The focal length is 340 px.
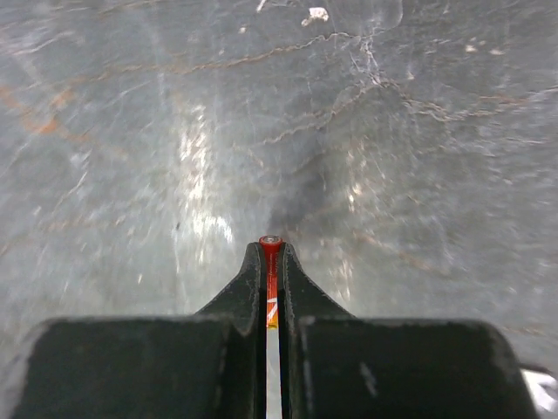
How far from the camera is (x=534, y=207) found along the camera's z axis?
158 mm

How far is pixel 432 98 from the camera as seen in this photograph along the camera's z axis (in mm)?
146

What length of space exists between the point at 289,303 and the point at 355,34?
0.376 feet

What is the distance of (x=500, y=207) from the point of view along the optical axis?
0.16 meters

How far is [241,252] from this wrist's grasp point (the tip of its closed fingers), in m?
0.03

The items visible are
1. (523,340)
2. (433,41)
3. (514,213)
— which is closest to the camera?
(433,41)

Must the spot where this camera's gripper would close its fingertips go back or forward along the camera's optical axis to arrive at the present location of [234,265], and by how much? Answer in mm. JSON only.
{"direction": "forward", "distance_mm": 28}

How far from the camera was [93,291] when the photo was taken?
0.19 meters

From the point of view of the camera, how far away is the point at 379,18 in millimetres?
138

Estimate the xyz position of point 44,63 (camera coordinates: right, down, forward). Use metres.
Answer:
(-0.105, -0.066, 0.152)

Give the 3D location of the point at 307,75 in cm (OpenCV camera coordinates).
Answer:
(1.3, -5.8, 14.6)

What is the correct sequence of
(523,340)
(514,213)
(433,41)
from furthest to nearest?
(523,340)
(514,213)
(433,41)

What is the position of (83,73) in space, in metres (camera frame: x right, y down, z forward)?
(-0.088, -0.061, 0.152)

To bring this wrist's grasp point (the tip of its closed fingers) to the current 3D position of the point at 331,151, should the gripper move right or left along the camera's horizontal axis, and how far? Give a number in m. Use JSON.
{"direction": "right", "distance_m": 0.027}

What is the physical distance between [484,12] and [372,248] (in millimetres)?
110

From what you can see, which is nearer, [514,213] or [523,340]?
[514,213]

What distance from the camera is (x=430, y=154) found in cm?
15.3

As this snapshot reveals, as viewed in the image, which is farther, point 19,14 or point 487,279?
point 487,279

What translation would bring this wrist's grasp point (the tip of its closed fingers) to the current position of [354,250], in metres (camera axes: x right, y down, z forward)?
(0.041, 0.002, 0.021)

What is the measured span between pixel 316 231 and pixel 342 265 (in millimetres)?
23

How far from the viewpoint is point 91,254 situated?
0.18 meters

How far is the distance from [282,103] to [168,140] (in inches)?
2.20

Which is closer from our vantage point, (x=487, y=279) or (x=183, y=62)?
(x=183, y=62)

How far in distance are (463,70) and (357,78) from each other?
0.04m

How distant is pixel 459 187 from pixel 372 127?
1.97 inches

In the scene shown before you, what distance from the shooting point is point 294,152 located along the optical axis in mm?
157

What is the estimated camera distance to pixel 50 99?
157 millimetres
